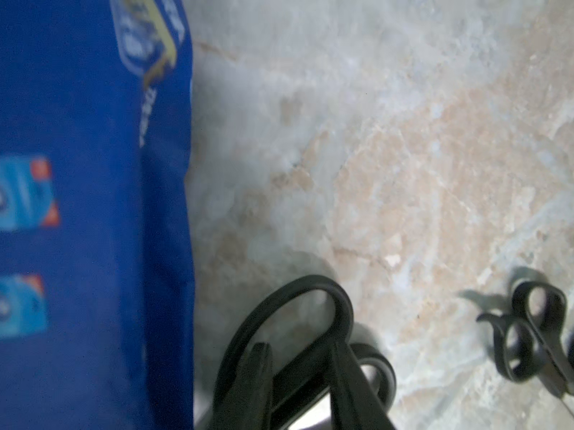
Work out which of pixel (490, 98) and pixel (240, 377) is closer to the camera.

Pixel (240, 377).

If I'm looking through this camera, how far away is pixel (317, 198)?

4.2 in.

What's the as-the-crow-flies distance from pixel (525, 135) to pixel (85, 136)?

7.4 in.

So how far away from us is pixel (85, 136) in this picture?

2.1 in.

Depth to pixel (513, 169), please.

4.8 in.

